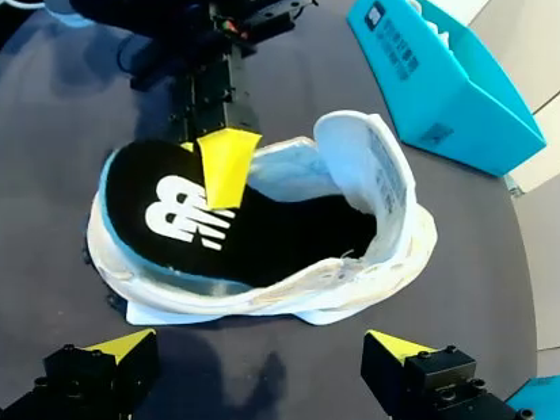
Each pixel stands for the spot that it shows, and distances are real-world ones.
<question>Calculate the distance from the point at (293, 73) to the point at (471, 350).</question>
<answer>43.7 cm</answer>
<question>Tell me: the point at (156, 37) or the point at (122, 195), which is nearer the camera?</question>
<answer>the point at (122, 195)</answer>
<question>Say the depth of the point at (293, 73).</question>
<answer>36.0 cm</answer>
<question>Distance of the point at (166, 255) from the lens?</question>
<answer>11.1 cm</answer>
